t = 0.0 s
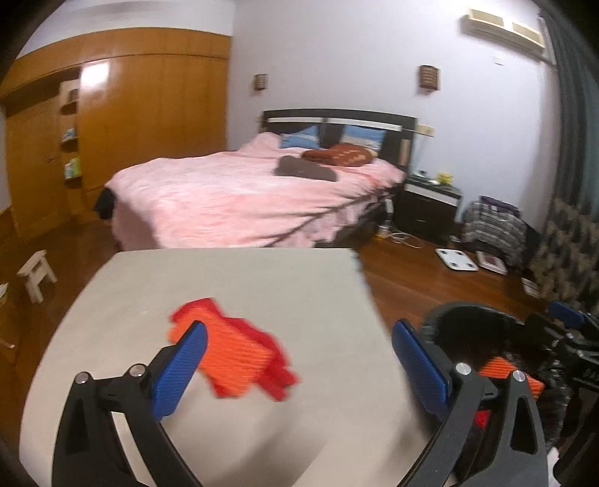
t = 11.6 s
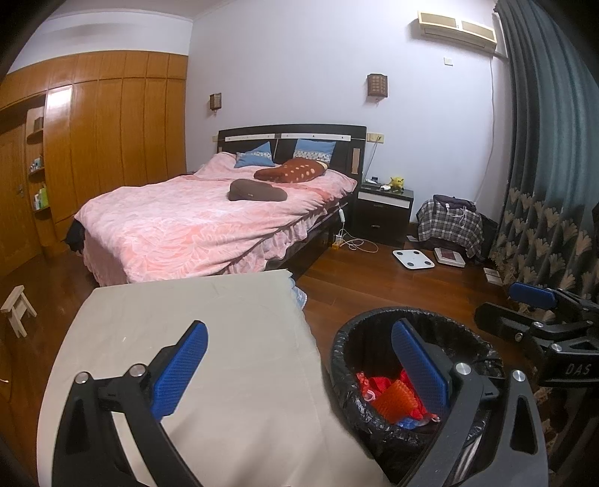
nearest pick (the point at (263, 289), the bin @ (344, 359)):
bin @ (344, 359)
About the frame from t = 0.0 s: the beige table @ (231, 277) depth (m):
0.40
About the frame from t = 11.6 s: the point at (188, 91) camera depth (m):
2.61
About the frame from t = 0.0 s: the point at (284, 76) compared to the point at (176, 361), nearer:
point at (176, 361)
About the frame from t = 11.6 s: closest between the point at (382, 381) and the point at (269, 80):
point at (382, 381)
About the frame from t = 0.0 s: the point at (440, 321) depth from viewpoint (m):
0.31
